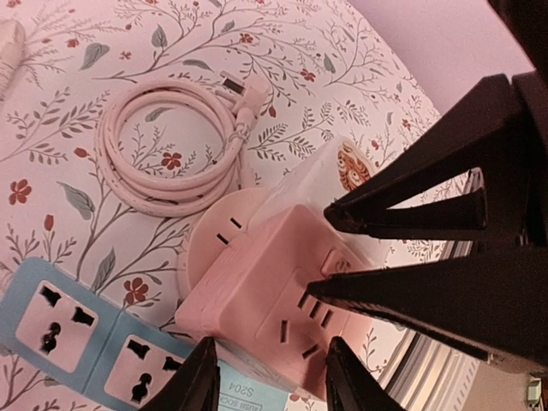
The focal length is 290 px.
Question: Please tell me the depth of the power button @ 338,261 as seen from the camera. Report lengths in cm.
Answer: Approx. 11.2 cm.

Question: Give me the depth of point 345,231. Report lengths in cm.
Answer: Approx. 11.2 cm.

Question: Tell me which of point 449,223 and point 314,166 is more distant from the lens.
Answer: Point 314,166.

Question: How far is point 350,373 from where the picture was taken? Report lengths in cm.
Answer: Approx. 6.8 cm.

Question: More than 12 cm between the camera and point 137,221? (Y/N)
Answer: Y.

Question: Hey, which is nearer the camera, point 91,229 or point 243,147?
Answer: Point 91,229.

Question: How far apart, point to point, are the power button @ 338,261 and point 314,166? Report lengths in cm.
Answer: Approx. 4.3 cm.

